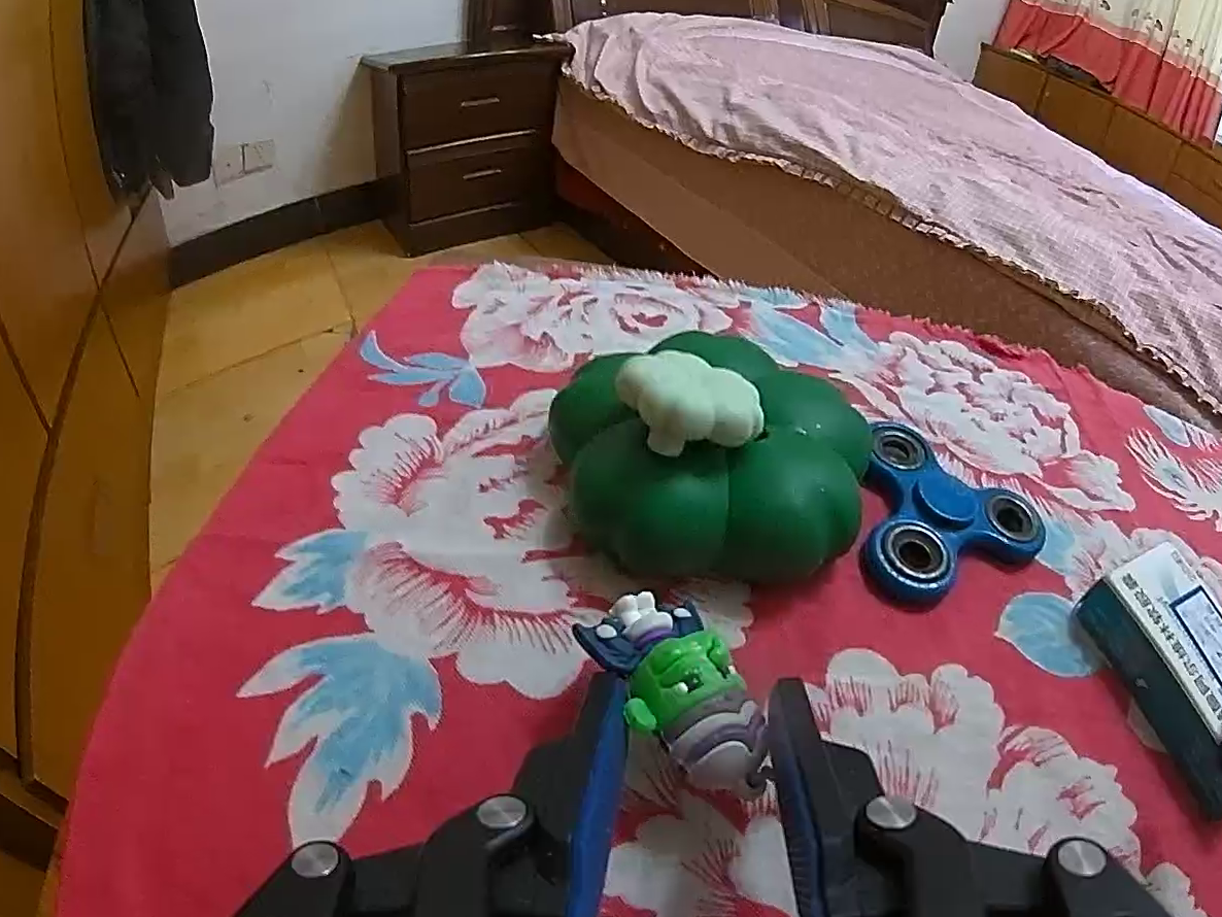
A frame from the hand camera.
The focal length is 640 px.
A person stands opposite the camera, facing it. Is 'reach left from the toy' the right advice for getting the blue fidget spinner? yes
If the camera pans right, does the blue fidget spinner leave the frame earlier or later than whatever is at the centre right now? later
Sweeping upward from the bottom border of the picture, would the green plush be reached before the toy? no
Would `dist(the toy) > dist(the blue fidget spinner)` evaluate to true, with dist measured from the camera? no
